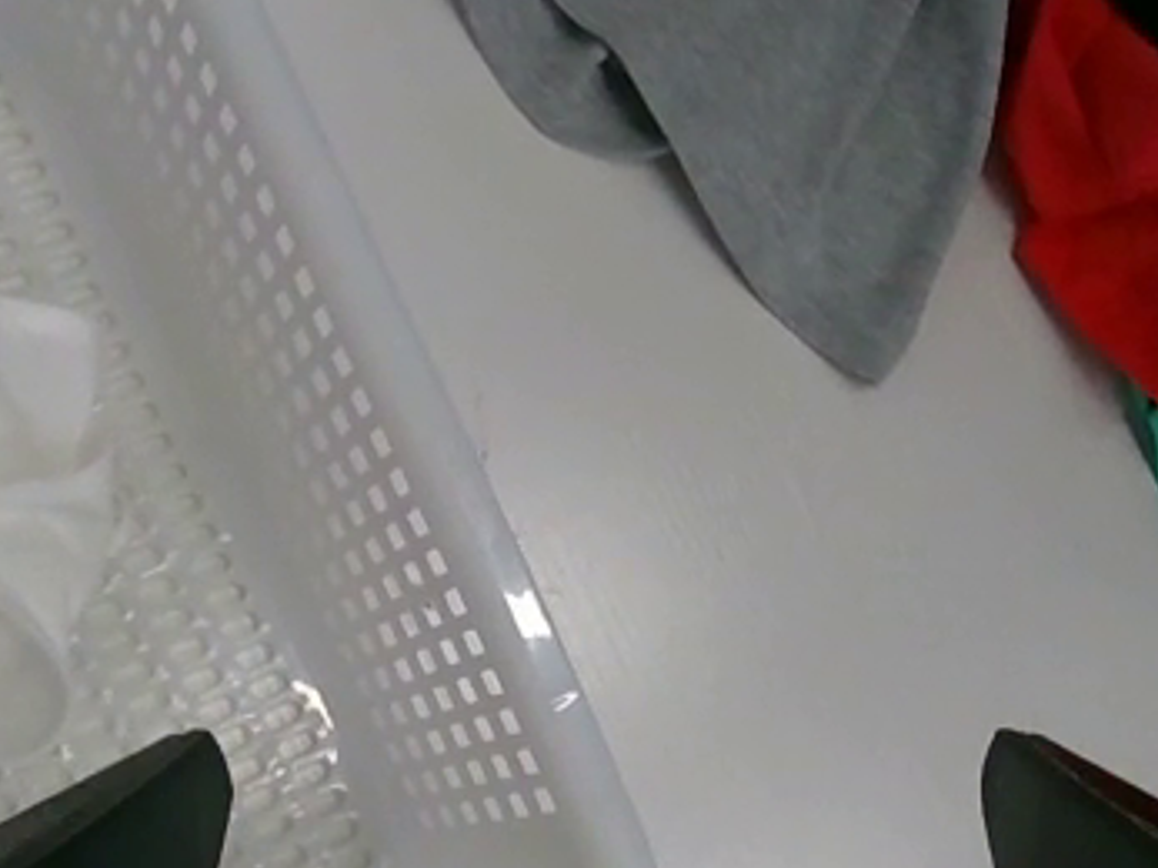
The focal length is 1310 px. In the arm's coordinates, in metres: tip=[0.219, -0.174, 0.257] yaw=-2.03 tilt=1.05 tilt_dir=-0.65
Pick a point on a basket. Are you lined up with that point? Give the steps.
Basket: pixel (308, 502)
Where the gripper would land if it went straight down: (348, 767)
Offset right in the picture ~ -0.017 m
Offset up in the picture ~ 0.071 m
Picture right, in the arm's axes = (cos(yaw), sin(yaw)) = (cos(-2.03), sin(-2.03)) = (-0.443, -0.896)
Picture up, in the arm's axes = (-sin(yaw), cos(yaw)) = (0.896, -0.443)
Move = offset right * picture right + offset up * picture up = -0.017 * (-0.443, -0.896) + 0.071 * (0.896, -0.443) = (0.071, -0.016) m
Goal = tip + move = (0.219, -0.174) + (0.071, -0.016) = (0.290, -0.190) m
Length of the move = sqrt(0.071**2 + (-0.016)**2) = 0.073 m
Lined up (within 0.02 m)? 0.073 >= 0.02, so no
